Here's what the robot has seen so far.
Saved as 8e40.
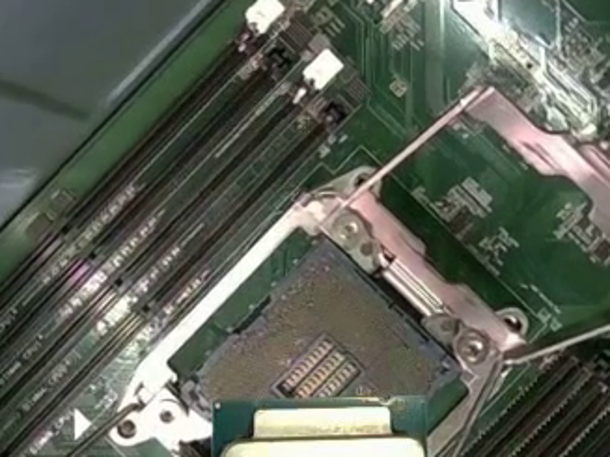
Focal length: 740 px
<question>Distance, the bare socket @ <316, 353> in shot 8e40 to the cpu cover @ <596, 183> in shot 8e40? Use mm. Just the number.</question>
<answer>89</answer>
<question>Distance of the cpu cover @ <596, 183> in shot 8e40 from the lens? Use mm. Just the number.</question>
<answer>150</answer>
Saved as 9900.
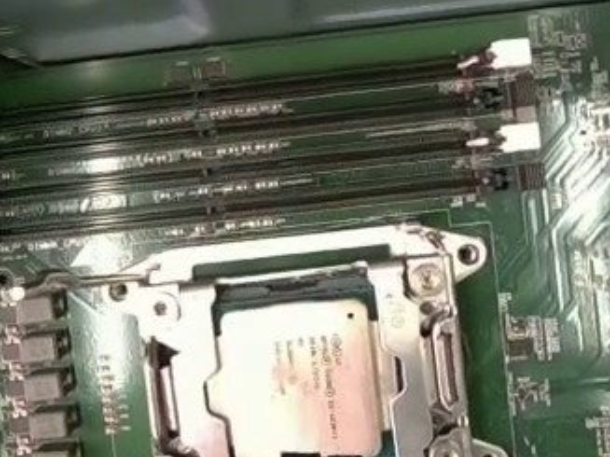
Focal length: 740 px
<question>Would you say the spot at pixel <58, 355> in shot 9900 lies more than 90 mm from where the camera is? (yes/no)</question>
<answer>yes</answer>
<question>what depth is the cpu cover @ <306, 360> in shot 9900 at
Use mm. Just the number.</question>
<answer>194</answer>
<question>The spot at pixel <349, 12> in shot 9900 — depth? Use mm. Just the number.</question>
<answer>185</answer>
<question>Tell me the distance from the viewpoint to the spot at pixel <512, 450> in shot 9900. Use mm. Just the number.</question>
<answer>204</answer>
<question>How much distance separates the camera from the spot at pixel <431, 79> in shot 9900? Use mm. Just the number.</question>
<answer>194</answer>
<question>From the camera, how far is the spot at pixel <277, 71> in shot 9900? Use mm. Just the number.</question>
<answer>195</answer>
